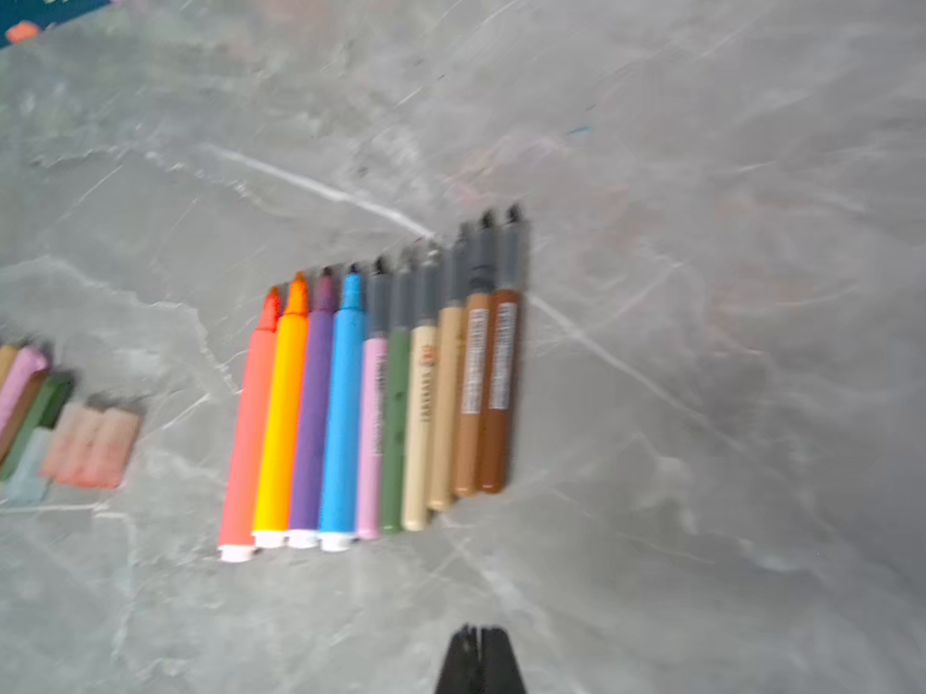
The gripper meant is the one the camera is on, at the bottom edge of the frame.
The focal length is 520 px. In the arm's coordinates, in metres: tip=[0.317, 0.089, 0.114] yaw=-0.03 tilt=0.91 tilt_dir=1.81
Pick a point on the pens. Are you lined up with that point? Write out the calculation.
Pens: at (375, 395)
Where the gripper would land, going straight down: (565, 626)
Error right in the image ≈ -0.074 m
Error up in the image ≈ 0.086 m
Image right, in the arm's axes = (cos(yaw), sin(yaw)) = (cos(-0.03), sin(-0.03)) = (1.000, -0.030)
Image up, in the arm's axes = (-sin(yaw), cos(yaw)) = (0.030, 1.000)
Move = error right · image right + error up · image up = -0.074 · (1.000, -0.030) + 0.086 · (0.030, 1.000) = (-0.071, 0.088) m
Goal = tip + move = (0.317, 0.089) + (-0.071, 0.088) = (0.246, 0.177) m
Distance to move = √((-0.071)² + 0.088²) = 0.113 m
Lined up (within 0.02 m)? 0.113 ≥ 0.02, so no
